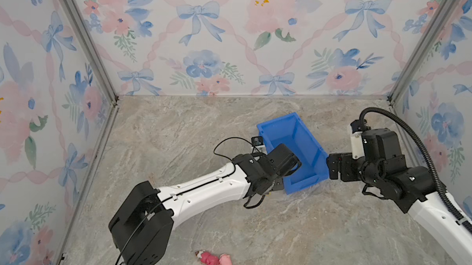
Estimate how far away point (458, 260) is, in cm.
46.2
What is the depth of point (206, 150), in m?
1.065
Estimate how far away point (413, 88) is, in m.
1.147
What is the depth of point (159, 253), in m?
0.479
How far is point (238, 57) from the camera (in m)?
1.115
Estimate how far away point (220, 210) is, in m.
0.924
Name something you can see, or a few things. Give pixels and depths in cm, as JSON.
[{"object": "pink plush toy", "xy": [210, 261], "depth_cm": 79.3}]
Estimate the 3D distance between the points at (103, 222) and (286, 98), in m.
0.806
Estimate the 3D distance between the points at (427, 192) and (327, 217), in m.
0.434
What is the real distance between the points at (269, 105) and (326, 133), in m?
0.254
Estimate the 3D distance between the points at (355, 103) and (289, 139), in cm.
35.3
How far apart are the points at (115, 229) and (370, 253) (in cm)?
70.6
